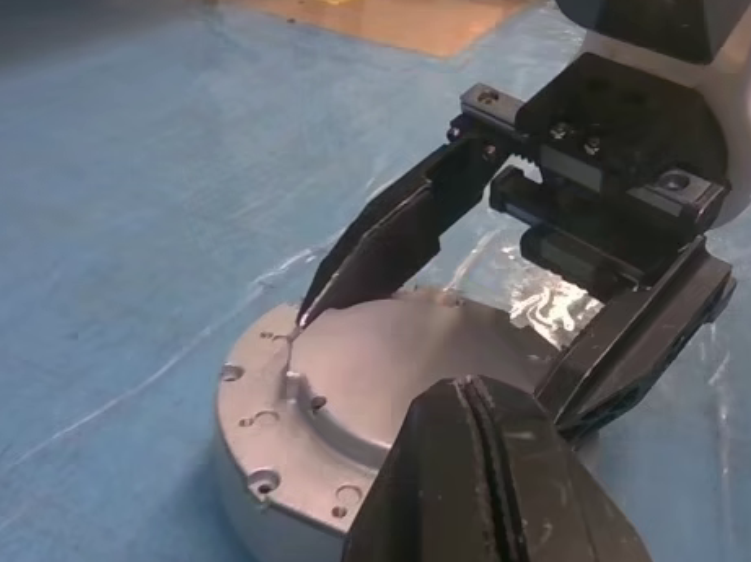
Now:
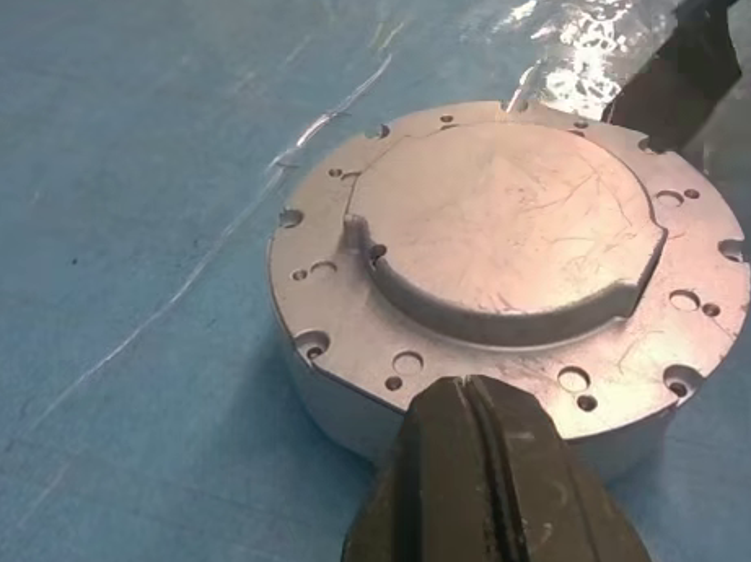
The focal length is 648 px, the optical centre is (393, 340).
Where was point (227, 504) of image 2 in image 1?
[154, 553]
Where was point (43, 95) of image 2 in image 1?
[78, 195]
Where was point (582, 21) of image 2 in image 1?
hidden
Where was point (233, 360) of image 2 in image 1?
[186, 438]
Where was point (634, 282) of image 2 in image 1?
hidden
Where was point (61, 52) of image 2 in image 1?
[100, 162]
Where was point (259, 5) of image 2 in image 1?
[275, 147]
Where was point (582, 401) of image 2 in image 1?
hidden
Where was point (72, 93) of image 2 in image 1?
[102, 198]
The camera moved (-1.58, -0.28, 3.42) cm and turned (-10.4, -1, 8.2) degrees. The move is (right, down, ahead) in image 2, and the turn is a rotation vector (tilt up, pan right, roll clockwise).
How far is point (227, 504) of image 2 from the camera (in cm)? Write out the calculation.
Match in image 1: (154, 553)
Lens distortion: small
Without the rotation = (154, 553) rotated by (10.4, 1, -8.2) degrees = (200, 457)
Parallax in y = 457 - 504 = -47 px
Pixels from centre = 457 - 340 = 117 px
Depth = (focal length * move down - pixels from centre * move ahead) / parallax = (648 * (-0.28) - 117 * 3.42) / (-47) = (-181.44 - 400.14) / (-47) = -581.58 / (-47) = 12.4 cm
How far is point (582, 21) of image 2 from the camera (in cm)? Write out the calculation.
Match in image 1: hidden, so can't triangulate
Depth: about 29.3 cm
